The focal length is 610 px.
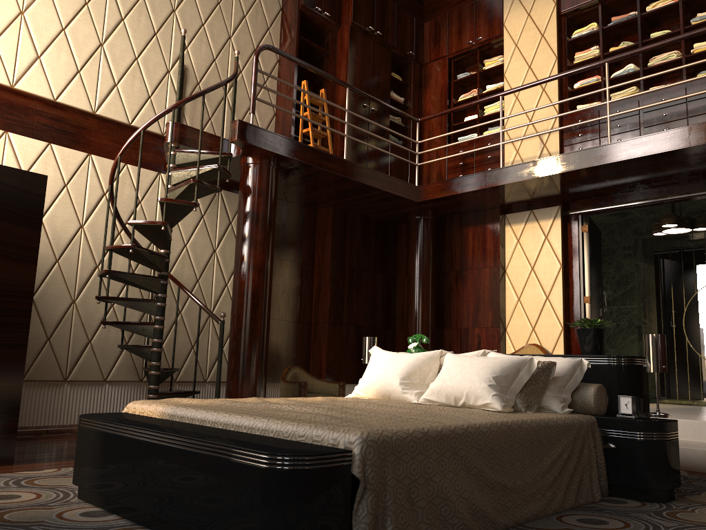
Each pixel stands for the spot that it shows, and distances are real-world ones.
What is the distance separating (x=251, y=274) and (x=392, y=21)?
387 cm

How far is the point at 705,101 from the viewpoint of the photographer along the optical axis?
202 inches

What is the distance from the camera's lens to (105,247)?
431cm

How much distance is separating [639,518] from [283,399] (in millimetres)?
1581

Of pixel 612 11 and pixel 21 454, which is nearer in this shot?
pixel 21 454

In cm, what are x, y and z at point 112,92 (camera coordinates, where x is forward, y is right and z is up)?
(501, -197, 142)

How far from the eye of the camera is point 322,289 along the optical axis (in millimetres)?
6323

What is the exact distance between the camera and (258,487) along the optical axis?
1.63 m

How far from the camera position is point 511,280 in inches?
240

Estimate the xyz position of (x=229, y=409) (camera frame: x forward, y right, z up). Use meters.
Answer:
(2.38, -0.48, -0.56)

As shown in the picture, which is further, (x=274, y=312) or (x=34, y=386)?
(x=274, y=312)

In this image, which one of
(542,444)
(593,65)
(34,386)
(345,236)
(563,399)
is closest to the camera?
(542,444)

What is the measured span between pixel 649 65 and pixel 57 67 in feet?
16.7

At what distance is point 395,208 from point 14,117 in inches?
139

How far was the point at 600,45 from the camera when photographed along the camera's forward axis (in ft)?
19.4

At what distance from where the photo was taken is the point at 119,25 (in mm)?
5116

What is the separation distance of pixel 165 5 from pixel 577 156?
3809 mm

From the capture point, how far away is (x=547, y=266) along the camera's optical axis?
586 centimetres

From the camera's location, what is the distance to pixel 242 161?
195 inches

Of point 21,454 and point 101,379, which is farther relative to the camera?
point 101,379

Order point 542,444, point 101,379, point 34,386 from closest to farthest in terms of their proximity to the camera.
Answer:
point 542,444
point 34,386
point 101,379

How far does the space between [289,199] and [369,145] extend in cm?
104

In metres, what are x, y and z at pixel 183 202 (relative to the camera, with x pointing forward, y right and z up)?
(4.29, -1.19, 0.44)
